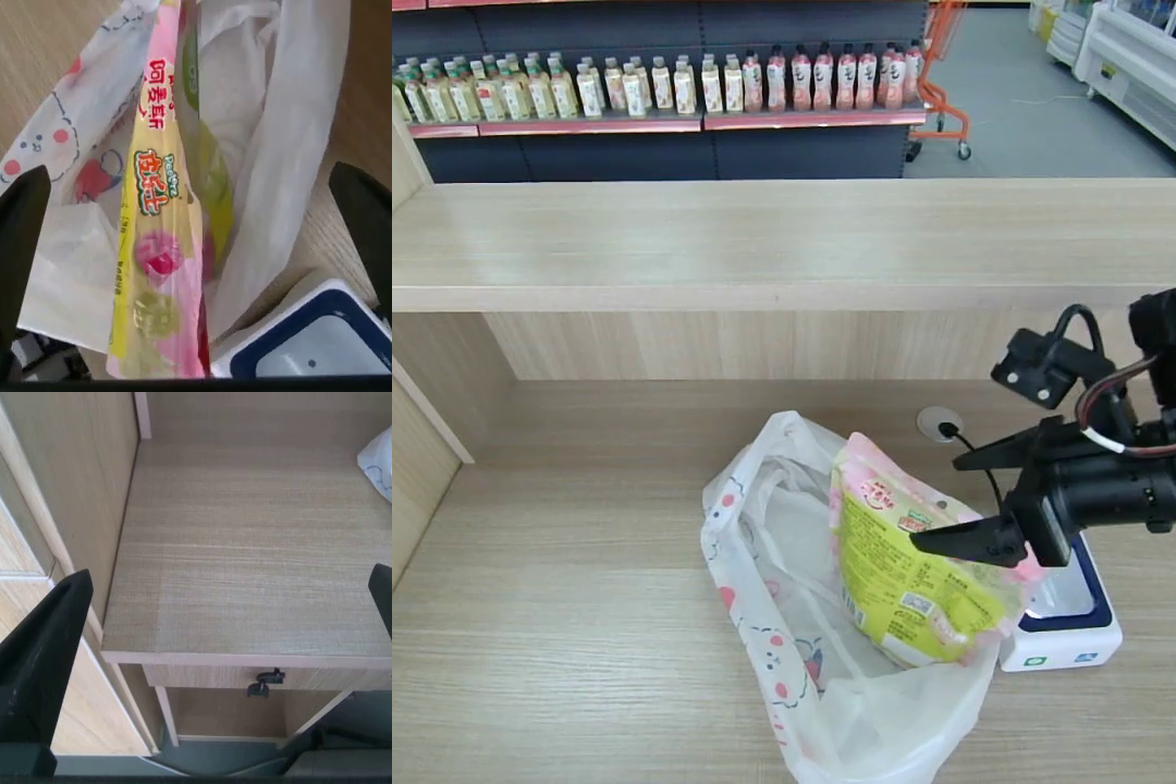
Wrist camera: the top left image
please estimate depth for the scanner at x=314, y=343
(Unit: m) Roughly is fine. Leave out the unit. 0.21
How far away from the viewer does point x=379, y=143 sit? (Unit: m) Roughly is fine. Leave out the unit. 0.28
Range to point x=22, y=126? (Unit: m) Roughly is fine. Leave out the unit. 0.34
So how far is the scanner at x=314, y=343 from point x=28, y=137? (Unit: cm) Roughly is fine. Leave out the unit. 24
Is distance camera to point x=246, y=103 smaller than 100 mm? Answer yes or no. No.
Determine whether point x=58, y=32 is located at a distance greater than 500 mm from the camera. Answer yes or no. No.
